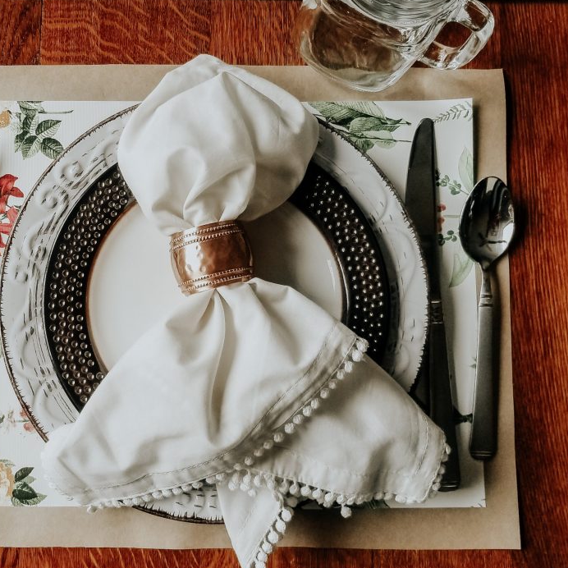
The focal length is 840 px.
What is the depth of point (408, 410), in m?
0.48
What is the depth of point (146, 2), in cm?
56.2
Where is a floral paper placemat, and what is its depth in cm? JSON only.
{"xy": [48, 140], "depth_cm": 54.5}
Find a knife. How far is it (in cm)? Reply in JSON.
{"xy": [432, 249], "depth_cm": 53.1}
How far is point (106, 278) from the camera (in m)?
0.52
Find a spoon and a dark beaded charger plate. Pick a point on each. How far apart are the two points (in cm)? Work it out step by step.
Spoon: at (487, 250), depth ≈ 53.7 cm
Dark beaded charger plate: at (116, 204), depth ≈ 51.6 cm
Difference across the image ≈ 23.5 cm
Depth difference = 53.7 − 51.6 = 2.1 cm
Total distance = √(difference across the image² + depth difference²) = √(23.5² + 2.1²) = 23.6 cm
